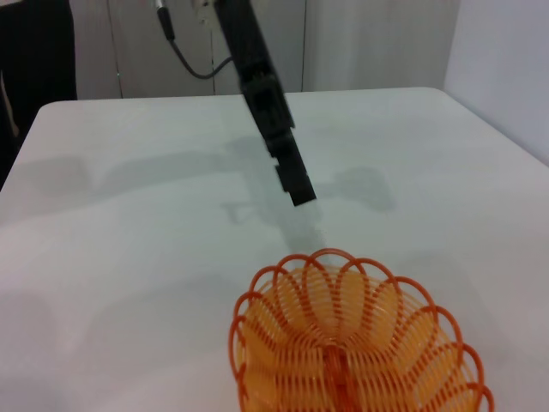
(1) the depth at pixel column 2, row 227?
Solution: Somewhere near 47.7 cm.
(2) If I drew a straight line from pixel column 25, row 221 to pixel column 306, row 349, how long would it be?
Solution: Somewhere around 30.5 cm.
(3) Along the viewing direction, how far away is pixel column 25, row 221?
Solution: I'd say 48.7 cm.
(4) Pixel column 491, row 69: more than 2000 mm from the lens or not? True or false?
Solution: false
